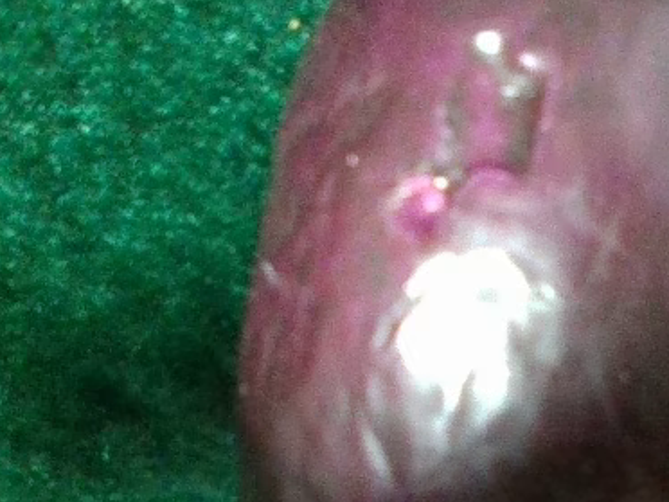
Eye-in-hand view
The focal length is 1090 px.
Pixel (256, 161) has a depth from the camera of 0.11 meters.
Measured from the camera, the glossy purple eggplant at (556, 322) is 0.07 meters away.
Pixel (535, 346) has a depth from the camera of 0.07 meters.
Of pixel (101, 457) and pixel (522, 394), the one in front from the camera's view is pixel (522, 394).
